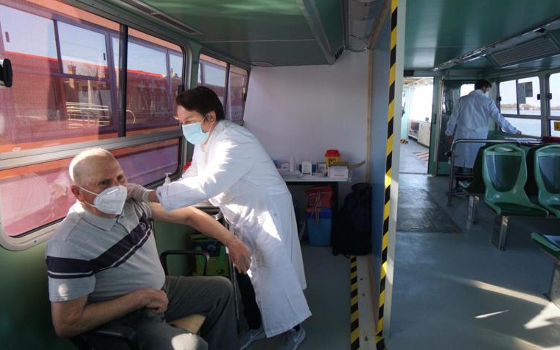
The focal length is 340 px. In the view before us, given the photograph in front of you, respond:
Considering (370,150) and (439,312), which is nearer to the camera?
(439,312)

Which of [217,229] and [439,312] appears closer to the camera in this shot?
[217,229]

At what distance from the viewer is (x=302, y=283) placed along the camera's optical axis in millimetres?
2691

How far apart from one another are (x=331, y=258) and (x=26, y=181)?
121 inches

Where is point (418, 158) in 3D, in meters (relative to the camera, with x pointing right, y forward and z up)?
(4.48, 10.94, 0.55)

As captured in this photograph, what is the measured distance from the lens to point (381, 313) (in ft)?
8.53

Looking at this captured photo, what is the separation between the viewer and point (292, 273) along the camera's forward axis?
2.46m

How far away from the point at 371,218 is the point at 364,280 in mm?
749

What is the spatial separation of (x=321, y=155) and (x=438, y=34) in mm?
2103

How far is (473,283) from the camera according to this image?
3350 mm

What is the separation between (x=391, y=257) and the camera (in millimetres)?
2372

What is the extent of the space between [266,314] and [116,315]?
106 cm

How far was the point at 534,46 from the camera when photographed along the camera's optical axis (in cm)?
464

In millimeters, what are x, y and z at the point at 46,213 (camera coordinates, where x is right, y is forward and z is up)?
(-1374, 2051, -225)

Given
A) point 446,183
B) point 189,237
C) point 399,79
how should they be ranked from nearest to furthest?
1. point 399,79
2. point 189,237
3. point 446,183

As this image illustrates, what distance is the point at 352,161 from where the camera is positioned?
15.8ft

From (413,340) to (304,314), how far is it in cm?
85

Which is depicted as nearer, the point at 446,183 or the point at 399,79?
the point at 399,79

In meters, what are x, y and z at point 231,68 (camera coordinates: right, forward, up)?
(-0.67, 4.80, 1.50)

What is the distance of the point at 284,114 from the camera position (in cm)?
493

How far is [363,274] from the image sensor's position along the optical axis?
3601mm

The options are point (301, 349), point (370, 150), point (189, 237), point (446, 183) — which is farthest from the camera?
point (446, 183)

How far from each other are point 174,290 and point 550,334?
2810 mm
